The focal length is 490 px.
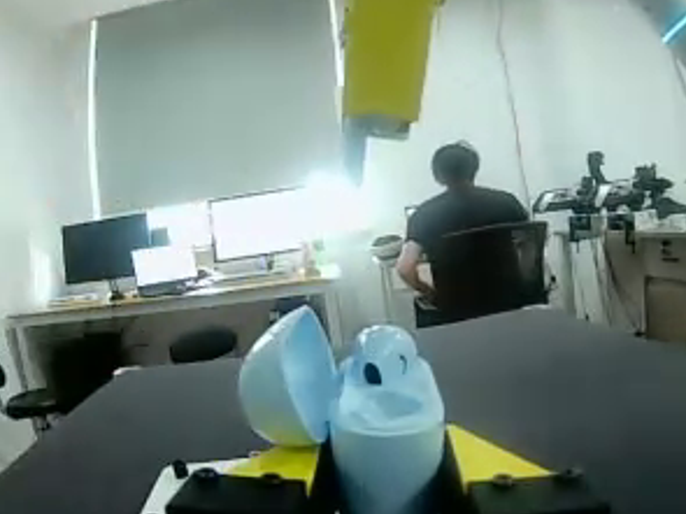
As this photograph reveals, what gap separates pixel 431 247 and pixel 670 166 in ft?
7.144

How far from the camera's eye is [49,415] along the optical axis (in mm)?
1721

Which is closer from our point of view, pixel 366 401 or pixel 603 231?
pixel 366 401

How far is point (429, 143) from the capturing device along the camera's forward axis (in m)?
2.716

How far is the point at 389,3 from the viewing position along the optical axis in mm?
109

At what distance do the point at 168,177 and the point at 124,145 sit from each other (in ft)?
1.204

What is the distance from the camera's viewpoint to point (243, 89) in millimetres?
2678

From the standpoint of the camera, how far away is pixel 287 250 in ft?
7.733

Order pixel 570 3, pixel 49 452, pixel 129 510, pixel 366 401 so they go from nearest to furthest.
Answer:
pixel 366 401 → pixel 129 510 → pixel 49 452 → pixel 570 3

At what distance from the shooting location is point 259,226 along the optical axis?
2.330 m

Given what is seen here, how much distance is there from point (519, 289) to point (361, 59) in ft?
5.248

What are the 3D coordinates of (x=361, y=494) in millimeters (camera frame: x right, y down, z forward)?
(3, 52, 99)

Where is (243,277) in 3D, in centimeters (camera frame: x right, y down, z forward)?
(-46.1, 9.7, 222.4)

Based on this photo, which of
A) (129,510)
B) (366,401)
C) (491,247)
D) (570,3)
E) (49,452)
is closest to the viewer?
(366,401)

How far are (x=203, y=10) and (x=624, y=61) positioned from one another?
2719 mm

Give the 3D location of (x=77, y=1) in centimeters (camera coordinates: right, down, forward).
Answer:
(-162.6, -150.3, 233.1)

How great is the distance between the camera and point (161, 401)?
0.544m

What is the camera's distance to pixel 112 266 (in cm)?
236.2

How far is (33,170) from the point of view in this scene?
2.387m

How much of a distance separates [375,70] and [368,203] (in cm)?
260.5

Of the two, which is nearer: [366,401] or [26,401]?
[366,401]

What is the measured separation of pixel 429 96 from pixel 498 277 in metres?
1.519
